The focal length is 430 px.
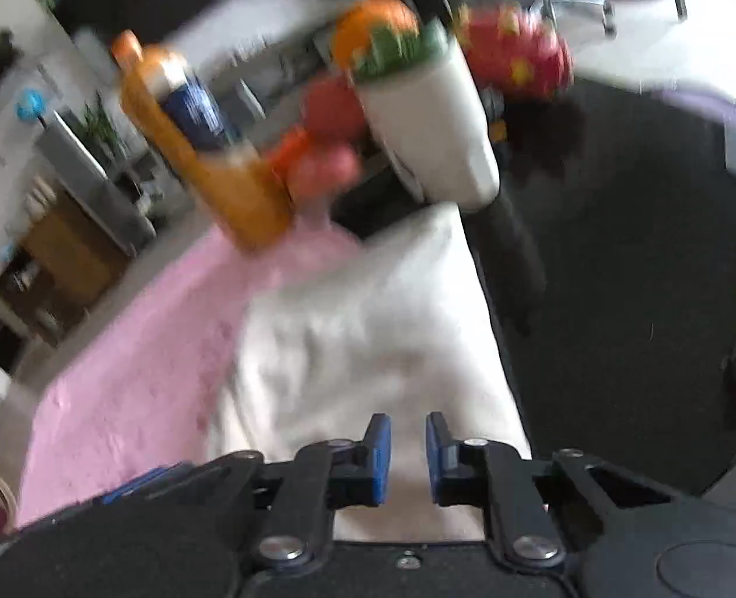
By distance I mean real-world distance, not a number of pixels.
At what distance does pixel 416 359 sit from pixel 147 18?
7.913 feet

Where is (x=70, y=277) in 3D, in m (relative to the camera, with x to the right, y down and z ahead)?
(-1.682, -0.143, 2.026)

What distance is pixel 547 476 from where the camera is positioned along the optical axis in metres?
0.079

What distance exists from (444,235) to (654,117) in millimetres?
223

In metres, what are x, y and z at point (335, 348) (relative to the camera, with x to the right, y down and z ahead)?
(-0.021, 0.032, 0.282)

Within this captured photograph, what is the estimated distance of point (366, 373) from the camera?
258 millimetres

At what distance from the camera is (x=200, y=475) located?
79 mm

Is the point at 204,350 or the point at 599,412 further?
the point at 204,350

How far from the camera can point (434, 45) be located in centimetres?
25.8

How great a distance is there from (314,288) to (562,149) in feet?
0.752

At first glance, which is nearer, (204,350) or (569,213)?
(569,213)

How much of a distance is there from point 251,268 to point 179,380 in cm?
12.1

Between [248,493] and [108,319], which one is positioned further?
[108,319]

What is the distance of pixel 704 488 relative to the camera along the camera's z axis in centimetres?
13.3

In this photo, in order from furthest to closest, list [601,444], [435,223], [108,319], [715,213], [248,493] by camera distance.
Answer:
[108,319] → [435,223] → [715,213] → [601,444] → [248,493]

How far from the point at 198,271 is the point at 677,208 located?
441 millimetres

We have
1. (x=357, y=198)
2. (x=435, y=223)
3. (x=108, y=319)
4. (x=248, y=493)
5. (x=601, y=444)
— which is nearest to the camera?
(x=248, y=493)

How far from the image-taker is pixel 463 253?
285 mm

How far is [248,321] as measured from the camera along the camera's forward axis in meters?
0.344

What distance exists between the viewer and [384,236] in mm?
331

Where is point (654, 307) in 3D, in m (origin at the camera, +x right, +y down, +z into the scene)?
(0.154, 0.003, 0.199)

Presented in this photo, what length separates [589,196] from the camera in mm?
269
